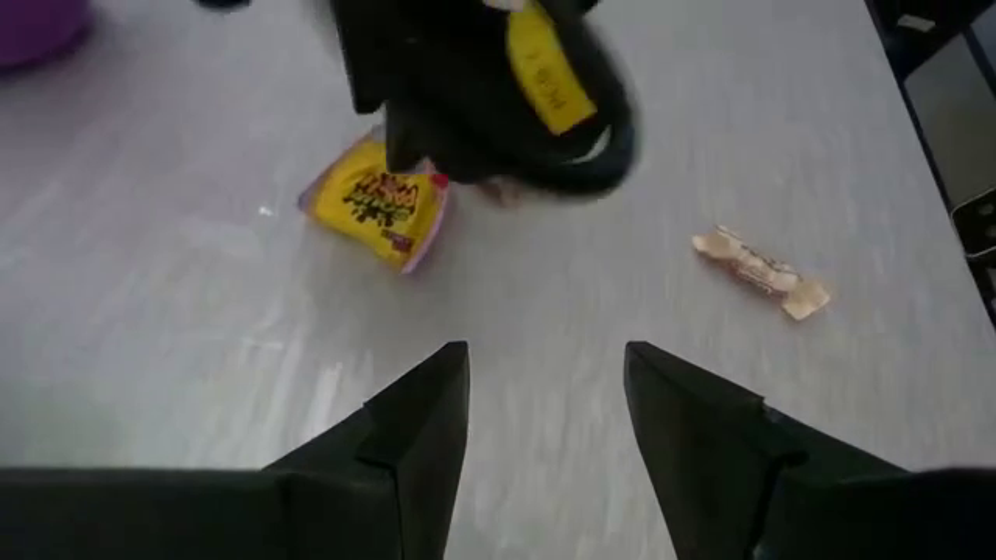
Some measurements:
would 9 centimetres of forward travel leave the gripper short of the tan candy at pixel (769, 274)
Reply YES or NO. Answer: YES
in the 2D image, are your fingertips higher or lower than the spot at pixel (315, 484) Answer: higher
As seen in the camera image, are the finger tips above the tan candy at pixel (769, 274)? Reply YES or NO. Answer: NO
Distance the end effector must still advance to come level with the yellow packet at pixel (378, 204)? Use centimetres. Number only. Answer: 17.2
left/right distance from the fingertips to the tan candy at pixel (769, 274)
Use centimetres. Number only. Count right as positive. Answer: 14.7
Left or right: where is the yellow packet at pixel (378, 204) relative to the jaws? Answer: left
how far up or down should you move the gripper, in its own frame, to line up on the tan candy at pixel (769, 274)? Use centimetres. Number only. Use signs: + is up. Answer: -4.0
